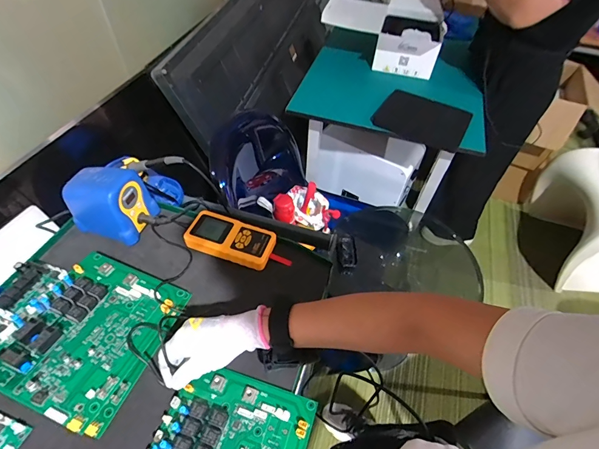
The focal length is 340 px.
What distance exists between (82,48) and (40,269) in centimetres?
139.4

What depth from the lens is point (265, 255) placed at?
0.551 m

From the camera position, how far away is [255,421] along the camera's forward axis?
1.352ft

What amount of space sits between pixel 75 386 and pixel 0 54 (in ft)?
5.831

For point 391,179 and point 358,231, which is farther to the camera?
point 358,231

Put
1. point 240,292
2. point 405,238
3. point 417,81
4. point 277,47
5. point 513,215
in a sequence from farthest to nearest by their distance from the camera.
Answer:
1. point 513,215
2. point 277,47
3. point 405,238
4. point 417,81
5. point 240,292

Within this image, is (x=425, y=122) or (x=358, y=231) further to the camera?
(x=358, y=231)

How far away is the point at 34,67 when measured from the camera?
1.550 meters

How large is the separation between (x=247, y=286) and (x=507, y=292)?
4.462ft

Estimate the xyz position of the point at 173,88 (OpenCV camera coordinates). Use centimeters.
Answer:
(-35.4, -38.0, 94.8)

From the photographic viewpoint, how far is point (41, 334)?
0.421m

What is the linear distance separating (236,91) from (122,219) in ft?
2.612

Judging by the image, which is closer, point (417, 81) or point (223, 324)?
point (223, 324)

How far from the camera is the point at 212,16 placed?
3.732 feet

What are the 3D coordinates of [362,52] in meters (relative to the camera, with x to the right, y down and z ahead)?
(0.215, -0.593, 1.165)

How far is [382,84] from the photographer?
45.23 inches

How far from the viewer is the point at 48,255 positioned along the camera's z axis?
562 mm

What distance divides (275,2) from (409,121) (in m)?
0.862

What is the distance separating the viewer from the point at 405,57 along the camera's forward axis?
43.45 inches

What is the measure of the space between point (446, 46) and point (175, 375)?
137.3 cm

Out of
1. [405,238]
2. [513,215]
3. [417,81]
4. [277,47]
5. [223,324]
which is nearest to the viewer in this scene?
[223,324]

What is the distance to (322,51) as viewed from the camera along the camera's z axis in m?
1.232

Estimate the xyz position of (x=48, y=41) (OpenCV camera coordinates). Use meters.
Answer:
(-1.103, -0.805, 1.488)
